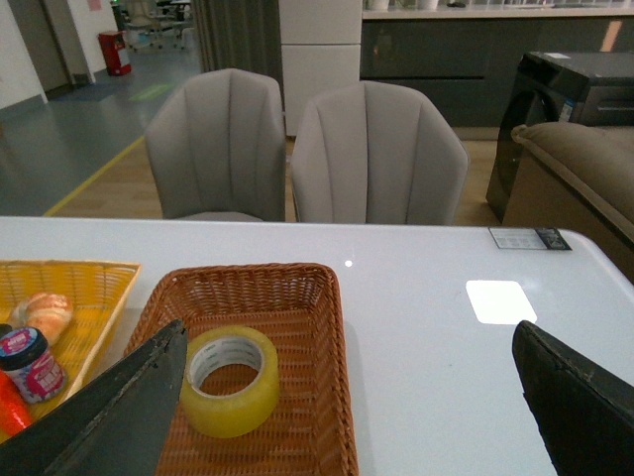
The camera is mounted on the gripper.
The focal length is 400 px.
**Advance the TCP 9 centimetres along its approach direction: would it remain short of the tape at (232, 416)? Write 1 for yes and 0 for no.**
1

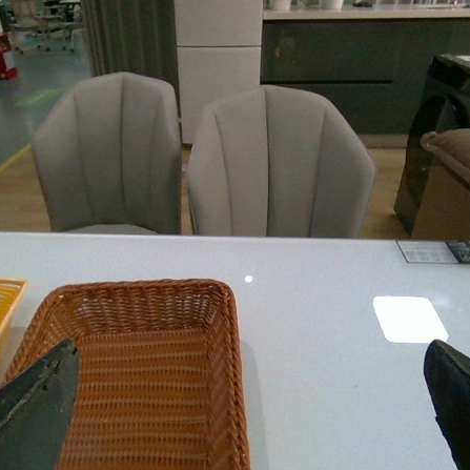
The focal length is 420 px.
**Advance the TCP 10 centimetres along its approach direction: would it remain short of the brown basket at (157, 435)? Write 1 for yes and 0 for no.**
1

